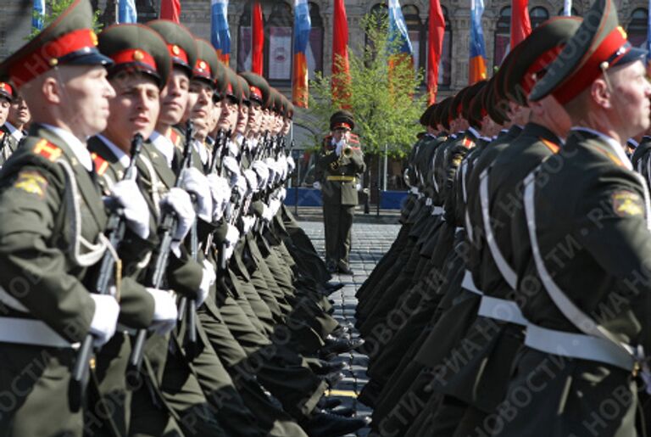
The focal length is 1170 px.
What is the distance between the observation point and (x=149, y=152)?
180 inches

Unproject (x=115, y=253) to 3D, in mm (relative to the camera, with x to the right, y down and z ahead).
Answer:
(-641, 106, 3574)

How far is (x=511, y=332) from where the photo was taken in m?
4.06

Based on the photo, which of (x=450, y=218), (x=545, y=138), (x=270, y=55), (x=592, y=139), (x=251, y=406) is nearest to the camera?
(x=592, y=139)

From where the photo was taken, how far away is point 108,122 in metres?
4.26

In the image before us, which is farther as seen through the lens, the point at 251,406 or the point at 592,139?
the point at 251,406

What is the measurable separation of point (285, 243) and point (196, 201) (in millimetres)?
6973

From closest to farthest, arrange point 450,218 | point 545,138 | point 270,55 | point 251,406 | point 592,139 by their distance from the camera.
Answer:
point 592,139
point 545,138
point 251,406
point 450,218
point 270,55

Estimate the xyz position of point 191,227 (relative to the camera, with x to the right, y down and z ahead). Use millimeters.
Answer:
(-543, 38, 4762)

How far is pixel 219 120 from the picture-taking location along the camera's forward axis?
24.7 feet

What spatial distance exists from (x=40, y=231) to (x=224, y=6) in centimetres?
2080

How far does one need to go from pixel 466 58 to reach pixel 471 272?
37411 mm

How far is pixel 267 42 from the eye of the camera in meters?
41.2

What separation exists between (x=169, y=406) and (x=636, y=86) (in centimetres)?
211

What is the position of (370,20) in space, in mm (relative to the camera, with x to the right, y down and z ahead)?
(1363, -6047, 35844)

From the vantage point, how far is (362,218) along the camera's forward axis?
28.1 meters

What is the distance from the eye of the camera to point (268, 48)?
41.2 m

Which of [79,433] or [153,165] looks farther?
[153,165]

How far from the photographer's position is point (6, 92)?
917 centimetres

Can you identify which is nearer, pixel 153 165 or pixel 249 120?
pixel 153 165

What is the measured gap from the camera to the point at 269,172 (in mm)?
10008

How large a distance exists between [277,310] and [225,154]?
2.08 m

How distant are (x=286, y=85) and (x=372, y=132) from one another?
11256 mm
